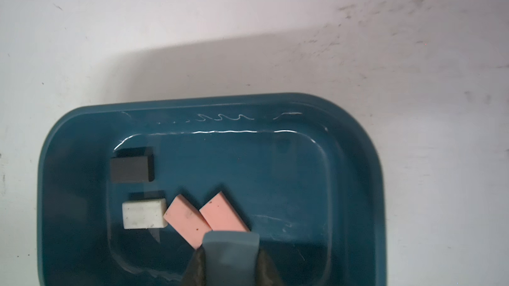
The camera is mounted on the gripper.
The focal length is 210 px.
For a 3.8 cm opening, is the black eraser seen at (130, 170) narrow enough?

yes

